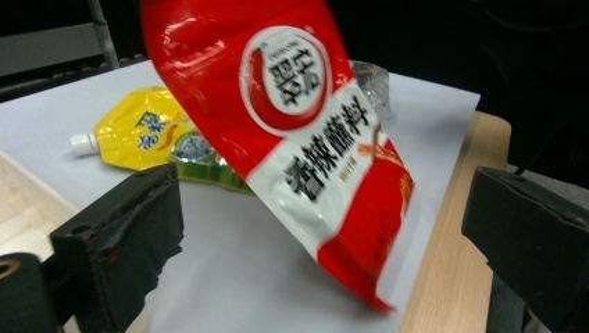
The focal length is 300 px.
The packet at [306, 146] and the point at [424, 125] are 25 centimeters apart.
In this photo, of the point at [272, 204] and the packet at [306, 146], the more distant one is the packet at [306, 146].
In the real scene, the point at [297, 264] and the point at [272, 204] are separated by 7 centimeters, point to point.
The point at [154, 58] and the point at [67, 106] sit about 32 centimeters from each other.
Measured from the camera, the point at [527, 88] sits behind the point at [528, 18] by 4 centimeters.
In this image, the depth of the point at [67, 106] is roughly 37 centimeters.
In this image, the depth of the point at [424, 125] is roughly 38 centimeters.
